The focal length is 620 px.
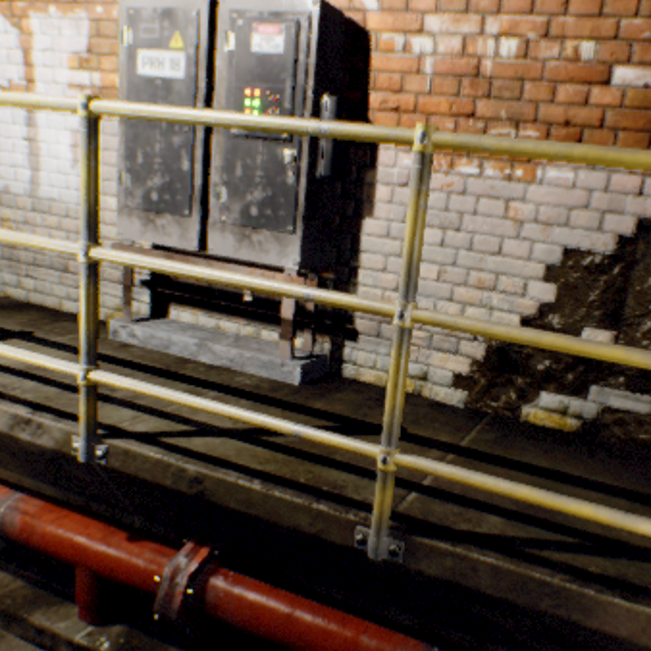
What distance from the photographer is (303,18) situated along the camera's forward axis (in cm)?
307

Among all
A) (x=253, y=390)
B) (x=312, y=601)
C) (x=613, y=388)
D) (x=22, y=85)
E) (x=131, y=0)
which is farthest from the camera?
(x=22, y=85)

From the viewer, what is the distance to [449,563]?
189cm

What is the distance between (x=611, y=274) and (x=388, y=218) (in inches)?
47.5

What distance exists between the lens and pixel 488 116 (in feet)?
9.68

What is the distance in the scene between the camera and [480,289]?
123 inches

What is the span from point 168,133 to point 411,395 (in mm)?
1934

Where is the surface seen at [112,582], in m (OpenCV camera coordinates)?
(-0.85, 1.08, 2.76)

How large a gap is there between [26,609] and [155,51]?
2781mm

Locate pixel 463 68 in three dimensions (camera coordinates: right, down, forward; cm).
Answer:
(69, -126, 297)

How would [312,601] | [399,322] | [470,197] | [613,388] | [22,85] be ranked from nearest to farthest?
1. [399,322]
2. [312,601]
3. [613,388]
4. [470,197]
5. [22,85]

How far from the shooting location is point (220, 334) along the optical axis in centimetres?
389

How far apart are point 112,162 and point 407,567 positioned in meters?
3.29

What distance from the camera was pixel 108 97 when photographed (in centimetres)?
415

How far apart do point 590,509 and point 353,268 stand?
212 cm

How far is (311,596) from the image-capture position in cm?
235

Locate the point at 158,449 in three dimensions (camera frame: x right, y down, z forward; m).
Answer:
(-0.61, 0.48, 2.50)

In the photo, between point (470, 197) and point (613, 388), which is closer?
point (613, 388)

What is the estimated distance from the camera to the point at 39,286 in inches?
187

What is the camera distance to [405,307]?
1.80 m

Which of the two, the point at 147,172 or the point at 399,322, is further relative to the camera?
the point at 147,172

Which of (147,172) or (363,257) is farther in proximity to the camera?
(147,172)

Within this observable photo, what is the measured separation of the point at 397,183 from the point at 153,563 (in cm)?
211
